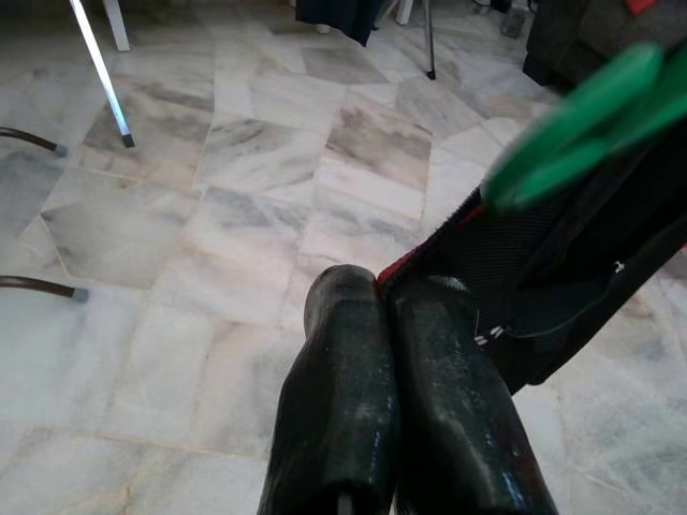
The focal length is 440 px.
> At what distance from the camera does the surface at <655, 474> appear? Roughly is fine.
32 inches
> Please report the distance between the lens and the surface at <92, 497>. Roughly is fine.
26 inches
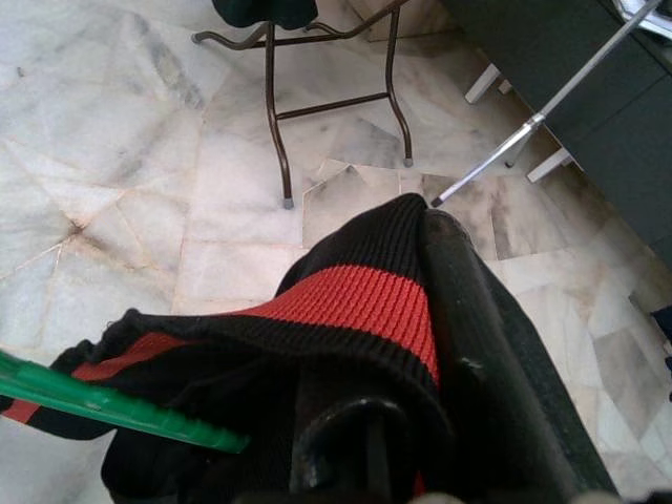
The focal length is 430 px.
> At what distance from the camera does the surface at <221, 40> appear? Roughly is fine.
47 inches
> Please report the distance between the lens and the surface at <207, 107>. Roughly is fine.
46 inches
